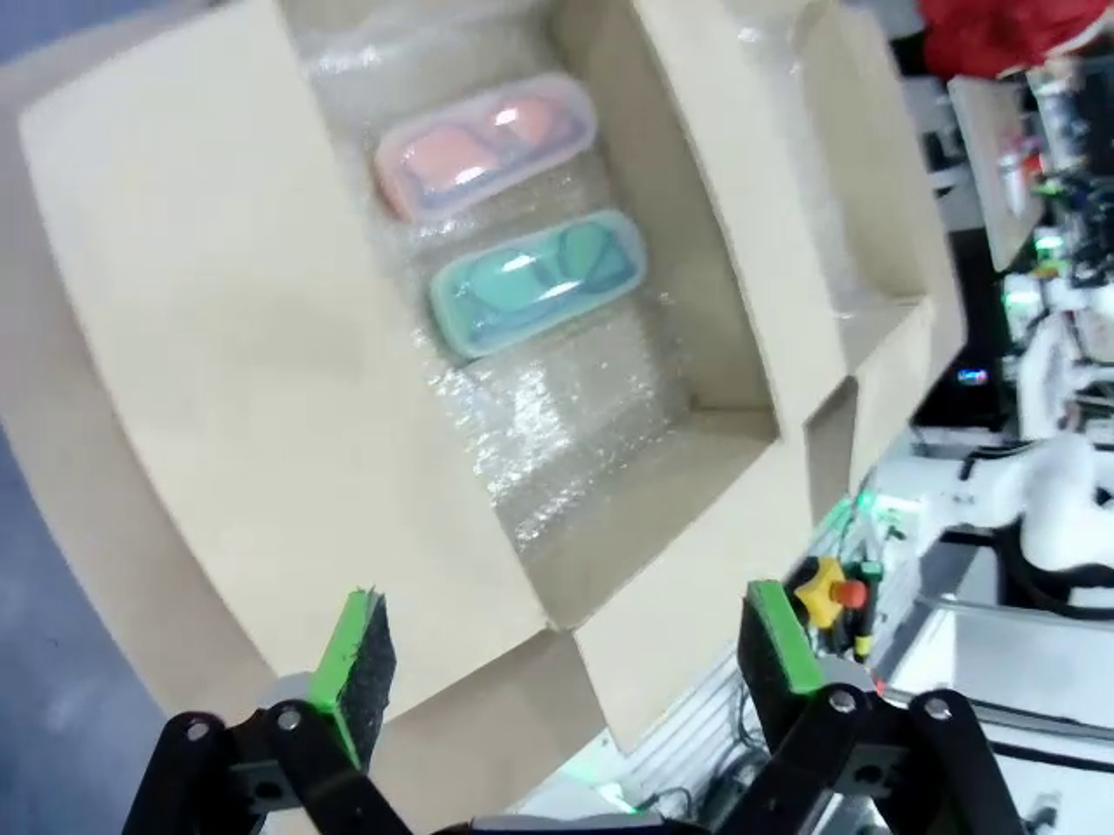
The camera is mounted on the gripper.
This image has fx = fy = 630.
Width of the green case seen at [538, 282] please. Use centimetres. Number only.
6.1

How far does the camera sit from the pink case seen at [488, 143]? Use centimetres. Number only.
38.3

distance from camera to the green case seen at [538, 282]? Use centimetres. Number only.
38.7

